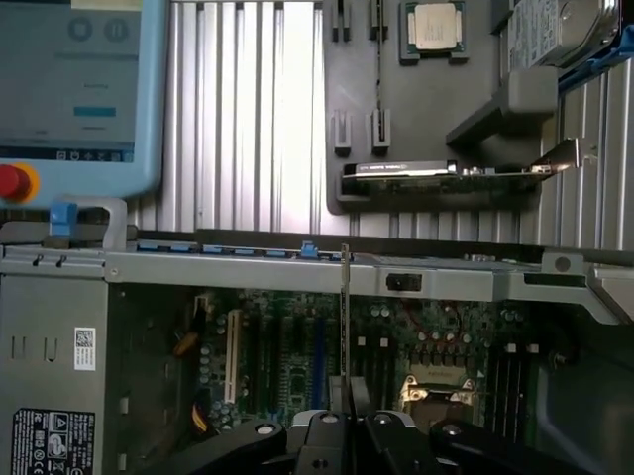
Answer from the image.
Of the two, point column 359, row 404 and point column 151, row 37, the one nearest the camera is point column 359, row 404.
The photo places point column 333, row 228 at a depth of 15.2 inches.
Checking point column 253, row 283 against point column 451, row 332, the farther from the camera turns out to be point column 451, row 332.
